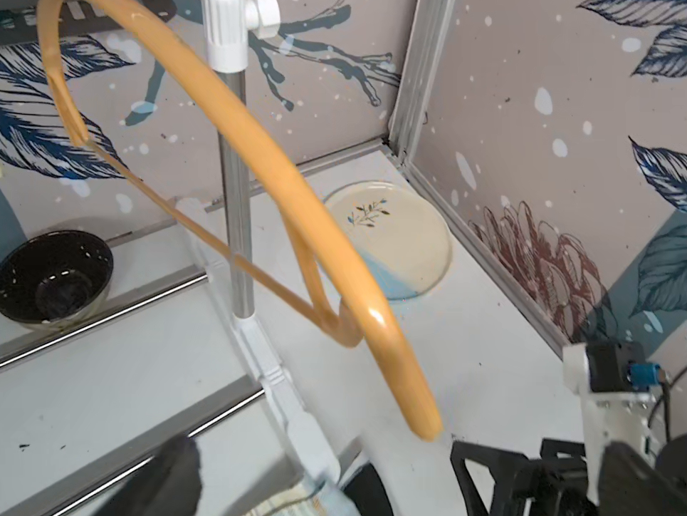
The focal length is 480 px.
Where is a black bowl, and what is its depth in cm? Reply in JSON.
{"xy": [53, 276], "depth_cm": 55.1}
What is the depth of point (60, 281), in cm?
55.0
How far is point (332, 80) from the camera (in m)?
0.77
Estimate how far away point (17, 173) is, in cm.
55.8
